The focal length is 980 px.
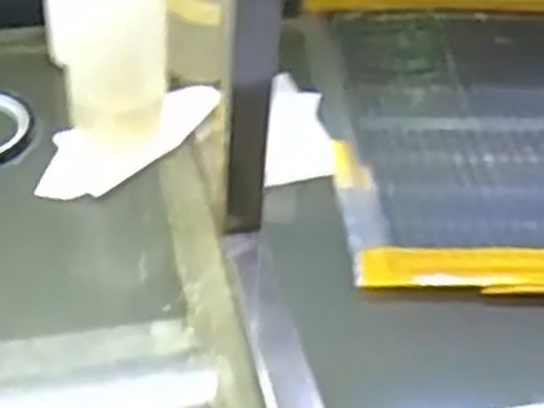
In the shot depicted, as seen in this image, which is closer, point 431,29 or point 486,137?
point 486,137

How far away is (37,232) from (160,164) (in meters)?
0.109

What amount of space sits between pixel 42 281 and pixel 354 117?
28.6 centimetres

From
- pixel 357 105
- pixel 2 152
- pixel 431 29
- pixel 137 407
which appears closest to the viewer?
pixel 137 407

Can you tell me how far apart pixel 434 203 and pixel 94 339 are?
26.4 cm

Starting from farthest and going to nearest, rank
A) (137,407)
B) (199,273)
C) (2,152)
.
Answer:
(2,152)
(199,273)
(137,407)

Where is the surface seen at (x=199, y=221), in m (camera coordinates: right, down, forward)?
(-0.050, 0.012, 0.677)

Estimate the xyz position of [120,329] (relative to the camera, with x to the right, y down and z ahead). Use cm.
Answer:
(-9.4, 7.7, 61.0)

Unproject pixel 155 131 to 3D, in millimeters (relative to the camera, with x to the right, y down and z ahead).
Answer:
(-88, -55, 738)

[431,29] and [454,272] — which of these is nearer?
[454,272]

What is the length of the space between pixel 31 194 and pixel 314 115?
0.765 feet

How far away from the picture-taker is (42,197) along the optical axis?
68.4cm

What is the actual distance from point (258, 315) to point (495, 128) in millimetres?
268

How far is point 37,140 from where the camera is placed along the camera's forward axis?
2.385 feet

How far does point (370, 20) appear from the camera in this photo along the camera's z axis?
0.891m

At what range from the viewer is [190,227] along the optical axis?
67.3cm

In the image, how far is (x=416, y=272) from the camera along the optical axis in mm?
655

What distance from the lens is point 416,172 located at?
73.6 cm

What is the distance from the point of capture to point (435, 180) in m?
0.731

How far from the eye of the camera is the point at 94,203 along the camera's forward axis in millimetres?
684

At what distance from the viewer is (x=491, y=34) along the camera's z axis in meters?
0.875

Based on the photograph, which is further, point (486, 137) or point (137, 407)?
point (486, 137)

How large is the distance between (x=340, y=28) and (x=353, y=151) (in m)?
0.173
